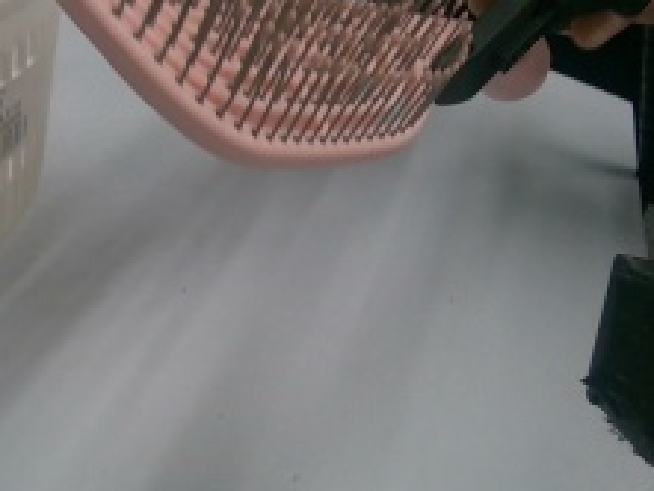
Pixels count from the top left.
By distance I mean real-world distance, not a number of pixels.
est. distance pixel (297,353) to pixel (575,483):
10.5 cm.
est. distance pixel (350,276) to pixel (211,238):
6.1 cm.
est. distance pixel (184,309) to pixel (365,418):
7.4 cm.
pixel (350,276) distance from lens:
27.6 cm.
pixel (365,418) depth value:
22.7 cm.
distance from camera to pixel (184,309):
23.2 cm.
